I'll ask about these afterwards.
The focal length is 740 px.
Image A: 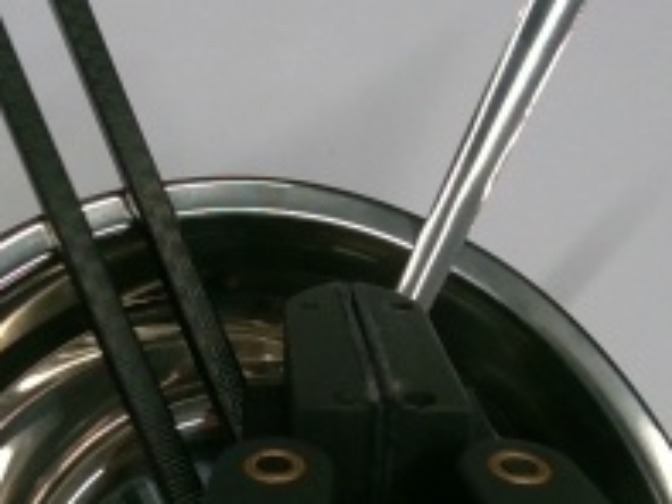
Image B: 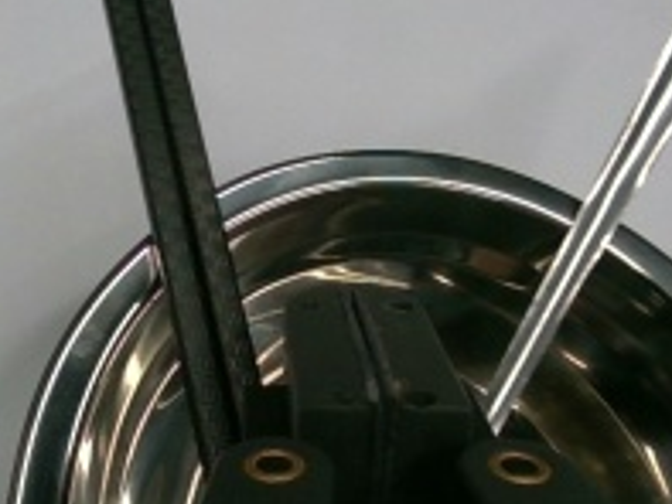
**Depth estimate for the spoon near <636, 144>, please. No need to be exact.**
Approximately 6 inches.

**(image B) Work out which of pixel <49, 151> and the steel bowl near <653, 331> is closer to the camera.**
The steel bowl near <653, 331>.

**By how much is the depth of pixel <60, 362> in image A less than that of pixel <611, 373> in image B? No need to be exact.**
2 inches.

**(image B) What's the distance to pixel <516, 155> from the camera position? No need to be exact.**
Approximately 9 inches.

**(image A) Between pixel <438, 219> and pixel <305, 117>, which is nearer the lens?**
Pixel <438, 219>.

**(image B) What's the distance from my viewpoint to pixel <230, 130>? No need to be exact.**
Approximately 8 inches.

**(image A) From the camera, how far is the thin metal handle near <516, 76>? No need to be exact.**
Approximately 5 inches.

